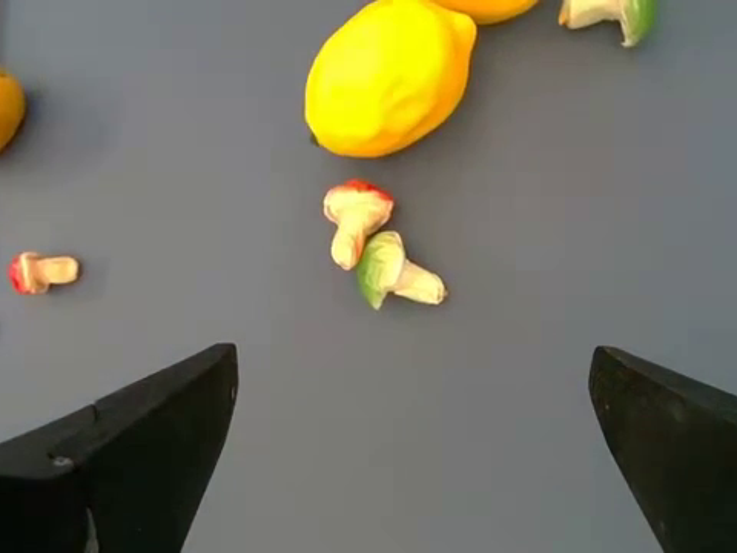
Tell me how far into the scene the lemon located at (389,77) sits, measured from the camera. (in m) 0.175 meters.
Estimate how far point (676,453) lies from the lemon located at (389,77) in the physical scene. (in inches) It comes to 5.7 inches.
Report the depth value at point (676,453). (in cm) Close to 7.9 centimeters.
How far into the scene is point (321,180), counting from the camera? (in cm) Close to 23.2 centimeters.
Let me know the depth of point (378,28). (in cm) 17.6 centimeters, roughly.
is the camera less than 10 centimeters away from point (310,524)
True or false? false
